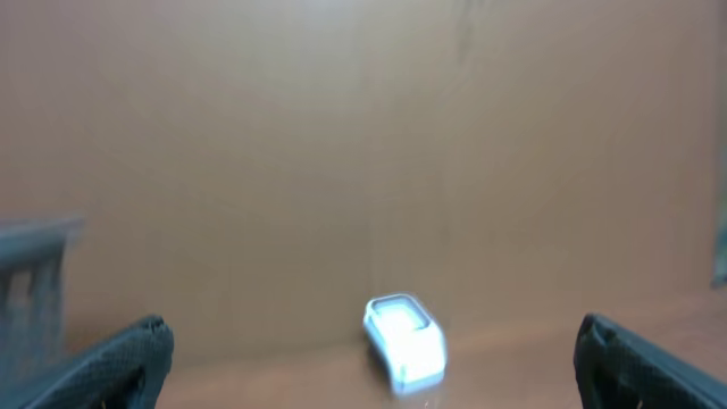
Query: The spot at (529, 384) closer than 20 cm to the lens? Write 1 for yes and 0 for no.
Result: 0
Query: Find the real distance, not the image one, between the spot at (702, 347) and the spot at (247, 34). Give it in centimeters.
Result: ~86.1 cm
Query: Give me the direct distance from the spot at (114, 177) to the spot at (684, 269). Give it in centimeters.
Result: ~114.0 cm
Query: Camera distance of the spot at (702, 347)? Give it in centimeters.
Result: ~56.6 cm
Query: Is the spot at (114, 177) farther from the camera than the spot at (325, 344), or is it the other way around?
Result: the spot at (325, 344)
